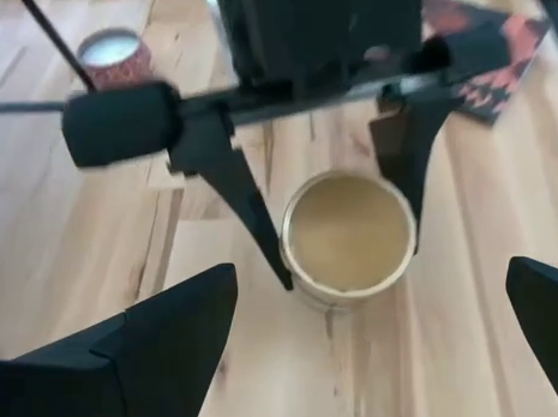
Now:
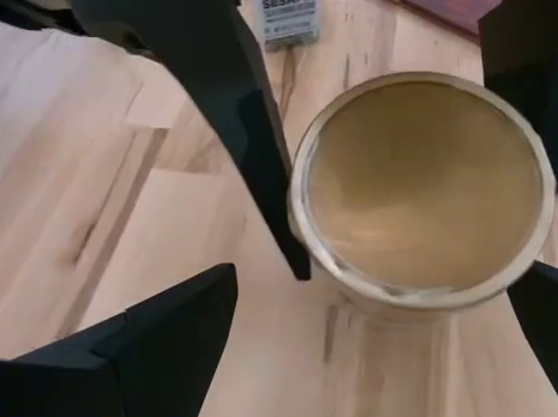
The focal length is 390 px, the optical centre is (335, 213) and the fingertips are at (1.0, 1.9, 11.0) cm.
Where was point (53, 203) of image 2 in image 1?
[108, 254]
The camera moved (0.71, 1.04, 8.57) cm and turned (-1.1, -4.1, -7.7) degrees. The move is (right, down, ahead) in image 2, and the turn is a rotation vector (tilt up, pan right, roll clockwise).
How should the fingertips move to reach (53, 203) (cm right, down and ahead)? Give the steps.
Same point in image 1: (108, 254)
Lens distortion: small
With the camera's turn undone = (108, 254) rotated by (1.1, 4.1, 7.7) degrees = (141, 217)
Parallax in x = 141 - 53 = 88 px
Pixels from centre = 141 - 335 = -194 px
Depth = (focal length * move right - pixels from centre * move ahead) / parallax = (390 * 0.71 - (-194) * 8.57) / 88 = (276.9 - (-1662.58)) / 88 = 1939.48 / 88 = 22.0 cm
Right of the camera: about -16.1 cm
Down from the camera: about -0.6 cm
From the fingertips = (right, down, depth) - fingertips = (-16.1, -0.6, 22.0) - (1.0, 1.9, 11.0) = (-17.1, -2.5, 11.0) cm
If I closed now, would that point be between the fingertips? no
